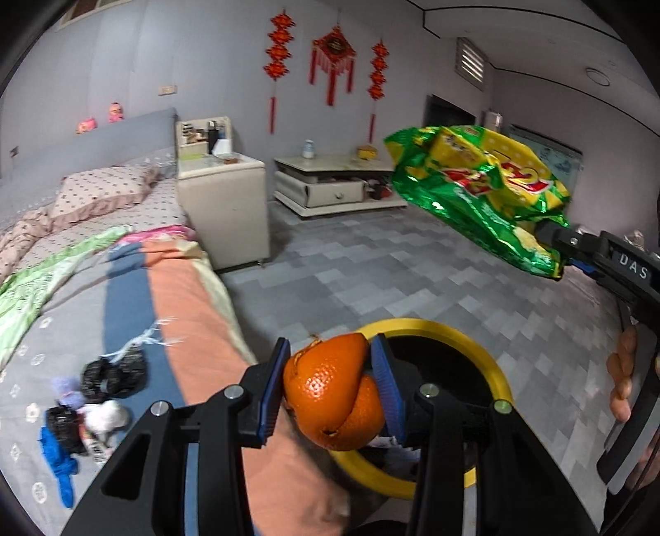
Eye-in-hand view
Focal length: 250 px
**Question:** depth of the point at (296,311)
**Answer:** 1196 mm

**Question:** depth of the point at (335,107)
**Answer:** 2267 mm

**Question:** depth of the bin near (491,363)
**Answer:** 318 mm

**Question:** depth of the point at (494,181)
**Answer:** 134 mm

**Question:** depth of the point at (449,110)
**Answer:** 3056 mm

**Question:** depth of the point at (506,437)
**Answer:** 47 mm

